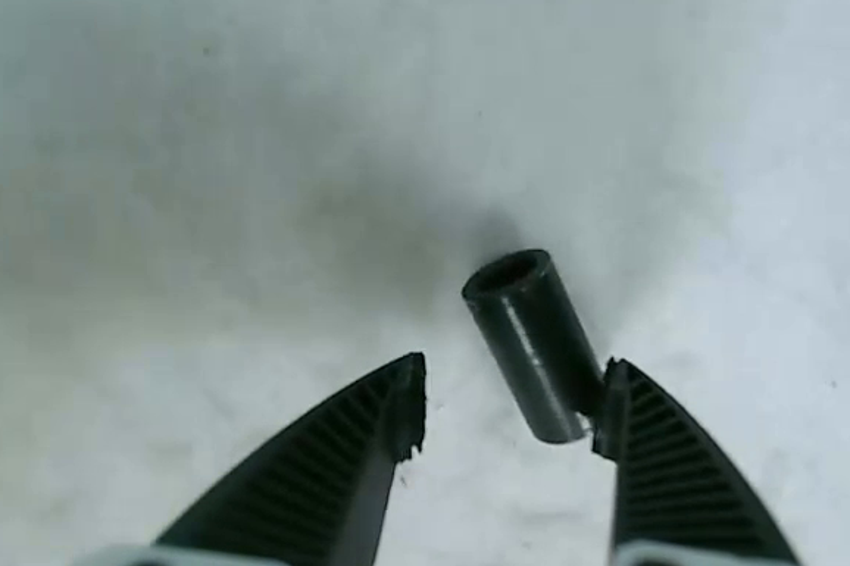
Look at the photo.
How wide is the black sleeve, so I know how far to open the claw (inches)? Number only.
0.6
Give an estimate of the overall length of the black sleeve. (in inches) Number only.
1.4
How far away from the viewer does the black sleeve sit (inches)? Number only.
4.5
